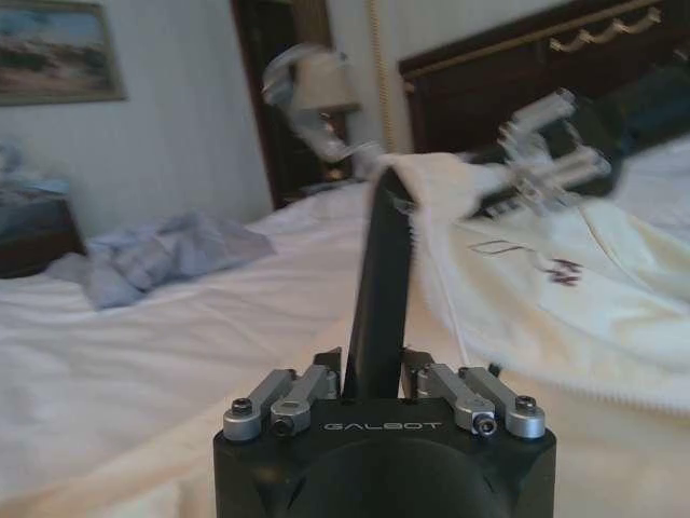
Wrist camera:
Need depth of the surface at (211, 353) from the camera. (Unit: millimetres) 486
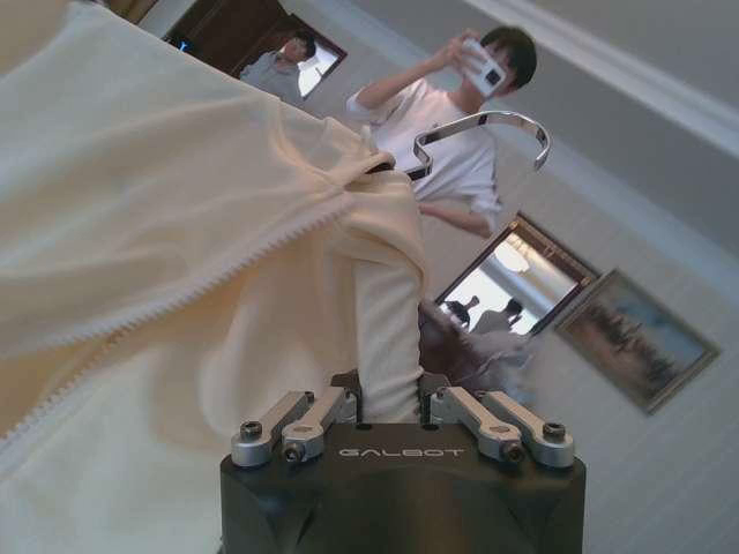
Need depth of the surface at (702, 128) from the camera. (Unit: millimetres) 2252
